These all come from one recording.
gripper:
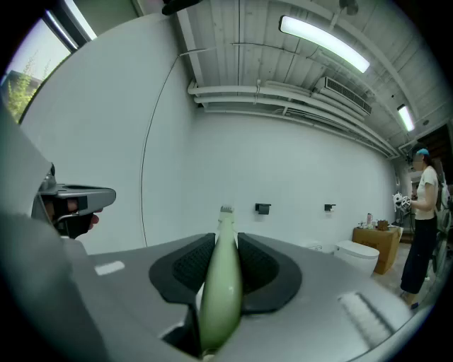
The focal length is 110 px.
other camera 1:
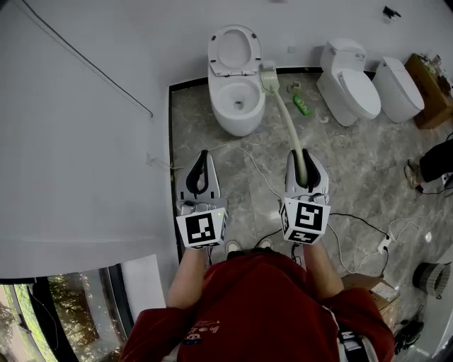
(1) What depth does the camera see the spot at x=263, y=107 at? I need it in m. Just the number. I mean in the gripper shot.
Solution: 1.65
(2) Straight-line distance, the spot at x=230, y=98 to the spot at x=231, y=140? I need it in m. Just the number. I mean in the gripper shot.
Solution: 0.62
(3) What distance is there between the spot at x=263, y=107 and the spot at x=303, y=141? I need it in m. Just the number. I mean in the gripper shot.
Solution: 0.93
